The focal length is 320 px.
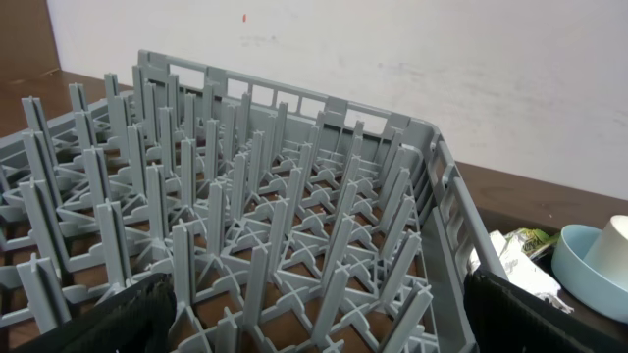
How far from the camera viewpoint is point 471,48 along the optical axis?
21.00 inches

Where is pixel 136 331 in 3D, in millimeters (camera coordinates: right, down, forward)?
(-46, 39, 80)

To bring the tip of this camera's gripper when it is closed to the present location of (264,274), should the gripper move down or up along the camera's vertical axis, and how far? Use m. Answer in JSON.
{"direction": "down", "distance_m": 0.034}

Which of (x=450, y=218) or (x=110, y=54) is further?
(x=110, y=54)

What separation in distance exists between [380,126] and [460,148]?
166mm

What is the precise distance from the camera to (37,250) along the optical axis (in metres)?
0.270

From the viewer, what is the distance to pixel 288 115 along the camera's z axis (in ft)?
1.594

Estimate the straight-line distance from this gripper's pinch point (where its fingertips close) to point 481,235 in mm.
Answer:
195

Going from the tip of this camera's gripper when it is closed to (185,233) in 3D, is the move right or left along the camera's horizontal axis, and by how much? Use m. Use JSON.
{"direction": "left", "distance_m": 0.085}

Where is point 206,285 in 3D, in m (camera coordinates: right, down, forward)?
(-0.094, 0.094, 0.274)

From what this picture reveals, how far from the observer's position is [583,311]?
347 mm

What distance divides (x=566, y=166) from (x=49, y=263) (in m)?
0.778

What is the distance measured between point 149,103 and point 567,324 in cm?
47.8

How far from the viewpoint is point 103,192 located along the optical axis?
279mm

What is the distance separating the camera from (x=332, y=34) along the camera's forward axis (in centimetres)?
54.3

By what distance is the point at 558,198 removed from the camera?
0.579 m

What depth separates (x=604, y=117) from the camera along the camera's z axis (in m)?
0.565

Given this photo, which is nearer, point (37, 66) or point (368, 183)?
point (368, 183)

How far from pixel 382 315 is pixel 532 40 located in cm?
51.7

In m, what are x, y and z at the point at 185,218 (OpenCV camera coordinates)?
(-0.133, 0.042, 0.325)

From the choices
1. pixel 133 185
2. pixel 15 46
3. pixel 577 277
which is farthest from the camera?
pixel 15 46

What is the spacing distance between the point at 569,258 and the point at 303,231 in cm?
31.1

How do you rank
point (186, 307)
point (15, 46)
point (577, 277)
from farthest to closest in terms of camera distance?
point (15, 46) > point (577, 277) > point (186, 307)

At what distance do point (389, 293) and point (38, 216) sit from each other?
277 mm

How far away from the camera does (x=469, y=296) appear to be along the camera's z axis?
0.287 feet

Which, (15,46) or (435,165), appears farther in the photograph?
(15,46)

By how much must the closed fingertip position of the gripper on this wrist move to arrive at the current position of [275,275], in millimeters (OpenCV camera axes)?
(-36, 54, 192)
